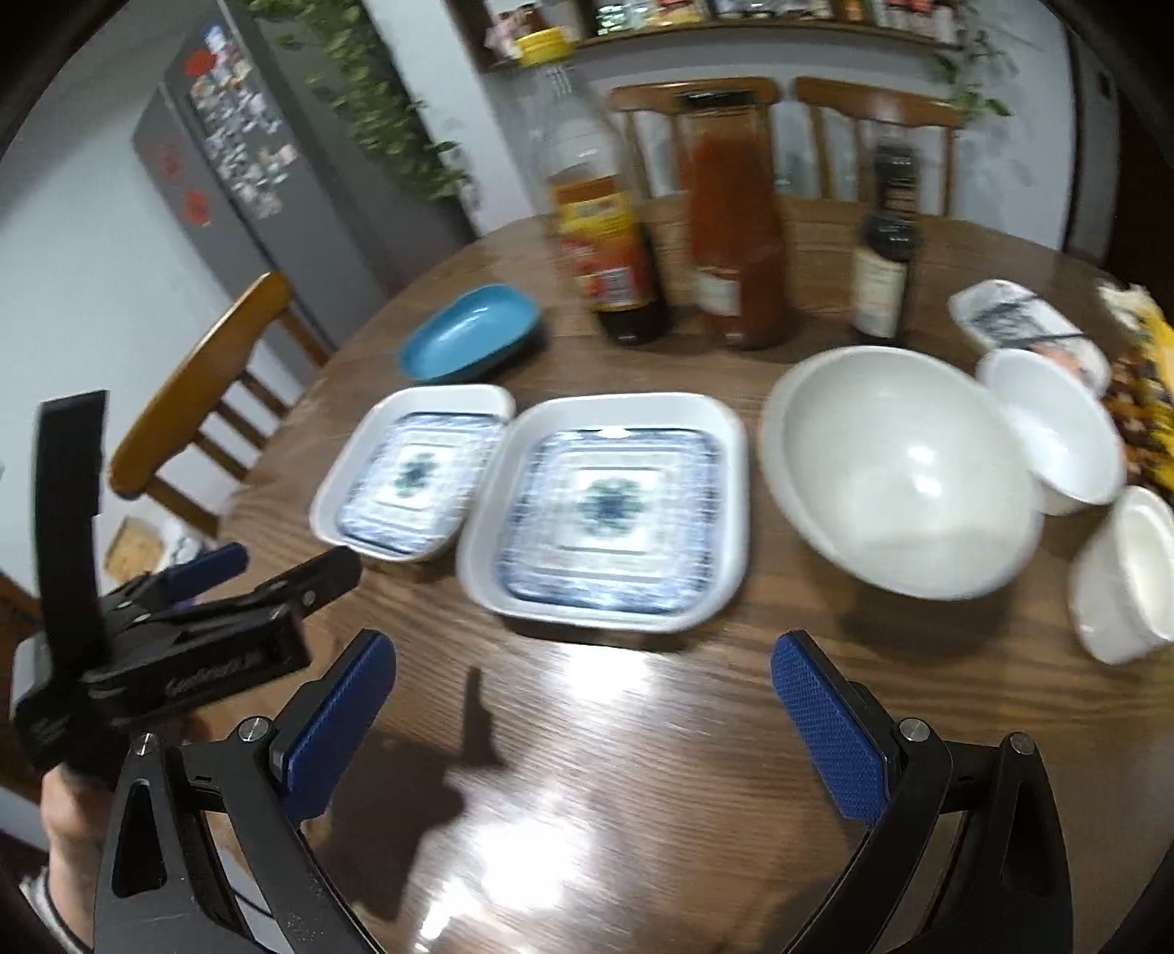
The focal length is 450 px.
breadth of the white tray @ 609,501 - 16.0cm.
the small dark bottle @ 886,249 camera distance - 20.3cm.
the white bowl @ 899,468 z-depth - 21.0cm.
